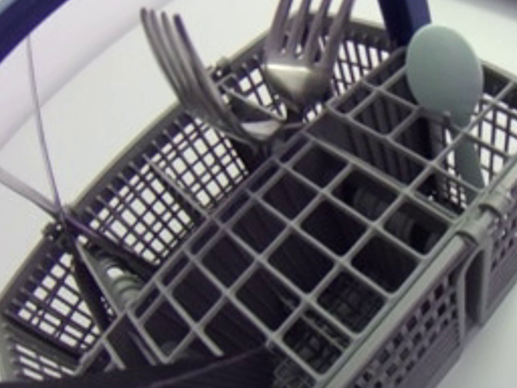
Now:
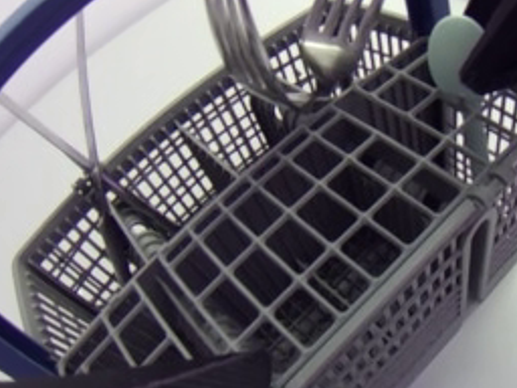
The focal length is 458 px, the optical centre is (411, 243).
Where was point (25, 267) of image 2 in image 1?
[1, 318]
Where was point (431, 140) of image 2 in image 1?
[415, 165]
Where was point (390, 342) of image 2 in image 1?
out of view
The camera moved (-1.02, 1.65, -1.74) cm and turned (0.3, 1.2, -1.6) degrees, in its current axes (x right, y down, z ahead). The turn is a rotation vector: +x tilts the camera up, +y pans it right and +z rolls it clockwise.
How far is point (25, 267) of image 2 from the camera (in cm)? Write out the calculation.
Same point in image 1: (1, 318)
Lens distortion: too large to triangulate
Estimated depth ≈ 15.7 cm
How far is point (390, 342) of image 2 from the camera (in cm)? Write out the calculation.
Same point in image 1: out of view, so can't triangulate
Estimated depth ≈ 16.1 cm
